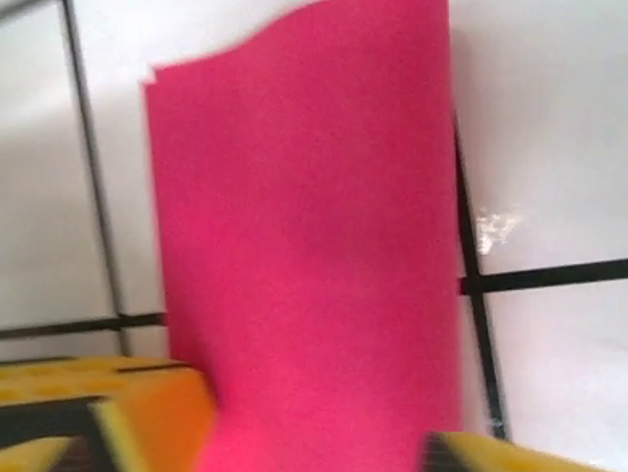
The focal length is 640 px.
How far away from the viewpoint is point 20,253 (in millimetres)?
193

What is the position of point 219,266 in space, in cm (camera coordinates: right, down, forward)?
(-2.5, 0.8, 16.6)

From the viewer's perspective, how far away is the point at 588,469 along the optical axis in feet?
0.259

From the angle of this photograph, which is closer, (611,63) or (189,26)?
(611,63)

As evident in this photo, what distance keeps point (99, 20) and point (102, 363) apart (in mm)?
97

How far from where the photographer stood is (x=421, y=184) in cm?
13.6

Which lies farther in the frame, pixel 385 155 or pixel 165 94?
pixel 165 94

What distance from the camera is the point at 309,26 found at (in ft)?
0.464

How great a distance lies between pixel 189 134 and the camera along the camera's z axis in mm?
167

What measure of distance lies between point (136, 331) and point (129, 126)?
0.192ft

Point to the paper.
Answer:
[316,242]

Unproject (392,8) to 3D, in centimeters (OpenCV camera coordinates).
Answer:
(1.6, -4.7, 13.3)

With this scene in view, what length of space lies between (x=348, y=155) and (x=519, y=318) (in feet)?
0.167

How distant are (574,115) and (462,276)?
4.0 cm

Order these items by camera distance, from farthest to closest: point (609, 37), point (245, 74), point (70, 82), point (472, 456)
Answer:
point (70, 82) > point (245, 74) > point (609, 37) > point (472, 456)

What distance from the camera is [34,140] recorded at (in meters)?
0.187

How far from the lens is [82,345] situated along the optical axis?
0.188 meters

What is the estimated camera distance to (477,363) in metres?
0.147
